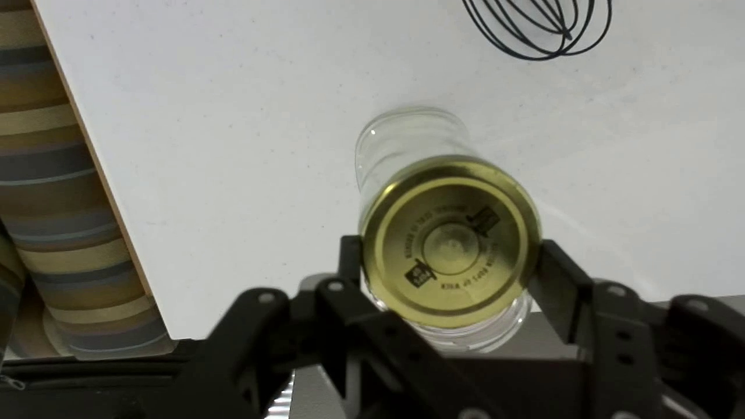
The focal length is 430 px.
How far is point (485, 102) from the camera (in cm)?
31.1
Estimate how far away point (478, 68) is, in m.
0.299
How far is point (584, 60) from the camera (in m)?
0.300
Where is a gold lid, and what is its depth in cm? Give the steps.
Position in the image: (451, 228)
Opposite edges: (362, 247), (540, 235)
Span in pixels = sqrt((540 - 362)^2 + (247 - 235)^2) = 178 px
True span ≈ 6.3 cm
Distance = focal length * true span / span in pixels = 430 * 6.3 / 178 = 15.2 cm
